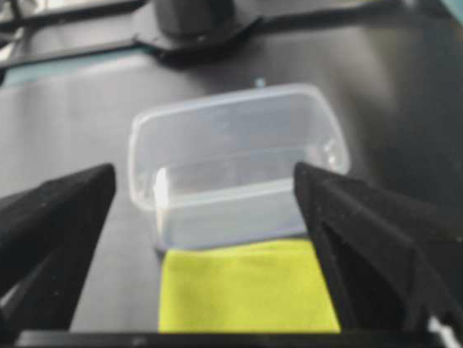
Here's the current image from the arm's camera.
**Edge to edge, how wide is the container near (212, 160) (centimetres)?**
Approx. 17.6 cm

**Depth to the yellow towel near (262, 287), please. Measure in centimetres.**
Approx. 40.7 cm

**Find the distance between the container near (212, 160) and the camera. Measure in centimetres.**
Approx. 51.8 cm

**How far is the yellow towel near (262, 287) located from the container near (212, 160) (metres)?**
Approx. 0.150 m

